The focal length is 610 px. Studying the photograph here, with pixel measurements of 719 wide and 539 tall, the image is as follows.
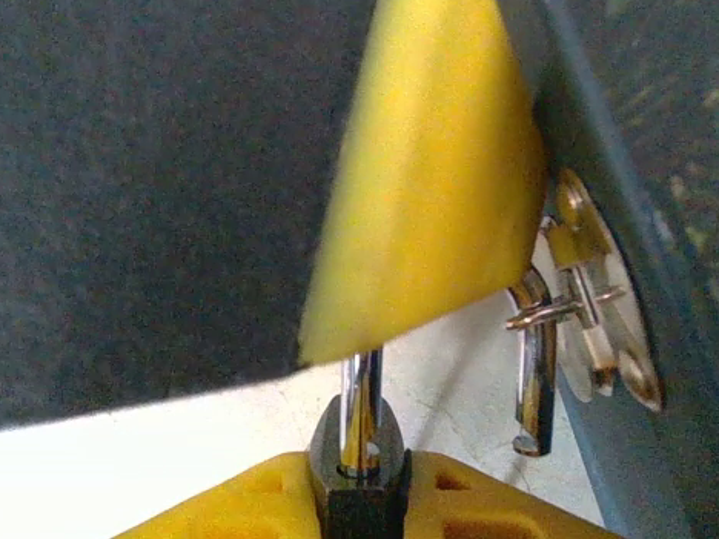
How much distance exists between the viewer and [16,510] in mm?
126

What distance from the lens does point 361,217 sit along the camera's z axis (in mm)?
41

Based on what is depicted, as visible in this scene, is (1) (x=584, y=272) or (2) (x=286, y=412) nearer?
(1) (x=584, y=272)

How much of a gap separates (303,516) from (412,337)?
0.054 m

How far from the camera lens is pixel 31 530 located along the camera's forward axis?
0.125m

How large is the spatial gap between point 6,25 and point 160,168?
0.012 m

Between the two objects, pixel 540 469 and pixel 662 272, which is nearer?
pixel 662 272

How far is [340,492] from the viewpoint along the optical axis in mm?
74

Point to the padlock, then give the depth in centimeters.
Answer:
(360,530), 7.3 centimeters

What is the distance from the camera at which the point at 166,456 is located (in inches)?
4.85

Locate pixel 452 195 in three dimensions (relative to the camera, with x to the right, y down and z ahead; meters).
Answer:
(0.007, -0.006, 0.047)

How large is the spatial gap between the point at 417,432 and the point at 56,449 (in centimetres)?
7.7

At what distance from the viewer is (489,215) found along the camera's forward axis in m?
0.052

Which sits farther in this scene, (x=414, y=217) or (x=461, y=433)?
(x=461, y=433)

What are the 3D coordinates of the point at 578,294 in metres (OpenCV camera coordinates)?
(0.024, 0.003, 0.065)

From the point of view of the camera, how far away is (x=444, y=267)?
4.8 centimetres

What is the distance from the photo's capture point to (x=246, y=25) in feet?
0.125

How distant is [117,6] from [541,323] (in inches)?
2.23
